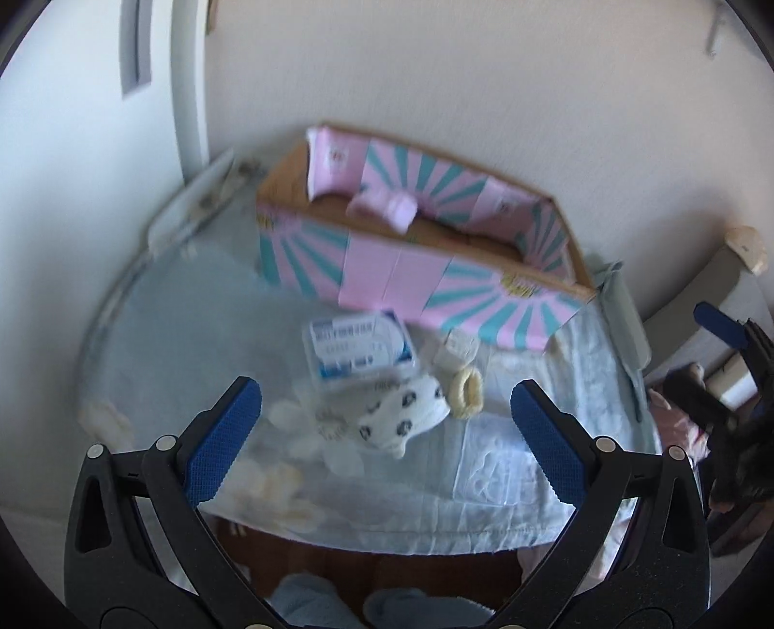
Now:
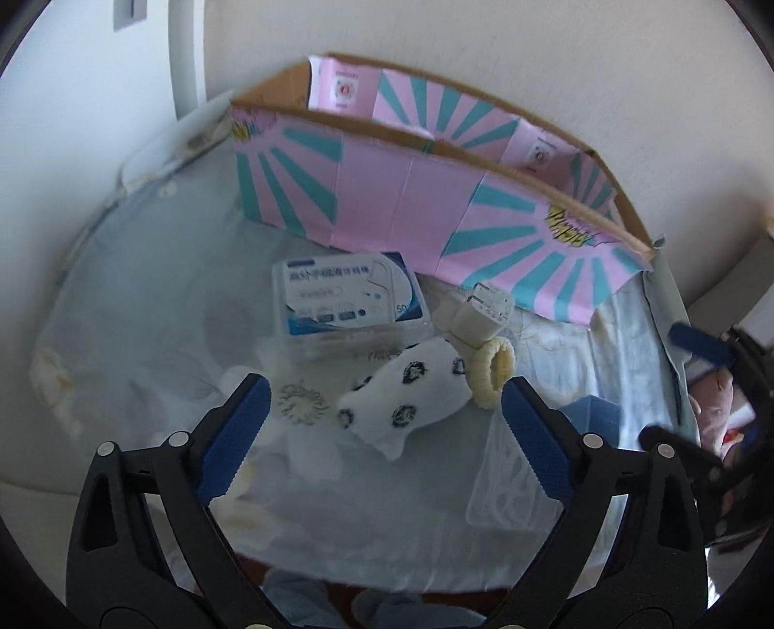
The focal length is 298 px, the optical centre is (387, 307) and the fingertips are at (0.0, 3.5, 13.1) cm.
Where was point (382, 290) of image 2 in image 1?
[383, 342]
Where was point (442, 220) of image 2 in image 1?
[423, 287]
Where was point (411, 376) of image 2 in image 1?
[407, 401]
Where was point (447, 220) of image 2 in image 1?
[427, 287]
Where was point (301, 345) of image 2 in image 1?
[329, 385]
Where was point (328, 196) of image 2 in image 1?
[337, 271]
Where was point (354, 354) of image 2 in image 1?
[365, 387]
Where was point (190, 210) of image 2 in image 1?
[215, 273]
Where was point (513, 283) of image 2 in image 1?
[479, 325]
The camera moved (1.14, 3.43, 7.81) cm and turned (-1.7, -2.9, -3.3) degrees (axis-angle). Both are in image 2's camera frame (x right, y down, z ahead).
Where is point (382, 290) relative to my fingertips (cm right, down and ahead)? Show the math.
Match in image 1: (383, 342)
Lens distortion: small
With the camera's turn undone = (383, 342) rotated by (1.7, 2.9, 3.3) degrees = (396, 333)
Parallax in y = 333 - 290 = 43 px
Pixels from centre = 333 - 307 = 26 px
Depth = (focal length · move down - pixels from centre · move ahead) / parallax = (298 · 3.43 - 26 · 7.81) / 43 = (1022.14 - 203.06) / 43 = 819.08 / 43 = 19.0 cm
Right of the camera = (x - centre x) · depth / focal length = (382 - 387) · 19.0 / 298 = -0.3 cm
Down from the camera = (y - centre y) · depth / focal length = (290 - 307) · 19.0 / 298 = -1.1 cm
From the fingertips = (right, down, depth) - fingertips = (-0.3, -1.1, 19.0) - (0.0, 3.5, 13.1) = (-0.3, -4.6, 5.9) cm
If I closed now, would that point be between the fingertips? no
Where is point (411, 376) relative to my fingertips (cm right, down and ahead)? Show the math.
Match in image 1: (407, 401)
Lens distortion: too large to triangulate
Depth by eye ≈ 16.4 cm
Right of the camera = (x - centre x) · depth / focal length = (411 - 387) · 16.4 / 298 = 1.3 cm
Down from the camera = (y - centre y) · depth / focal length = (376 - 307) · 16.4 / 298 = 3.8 cm
From the fingertips = (right, down, depth) - fingertips = (1.3, 3.8, 16.4) - (0.0, 3.5, 13.1) = (1.3, 0.3, 3.3) cm
If I closed now, would that point be between the fingertips? no
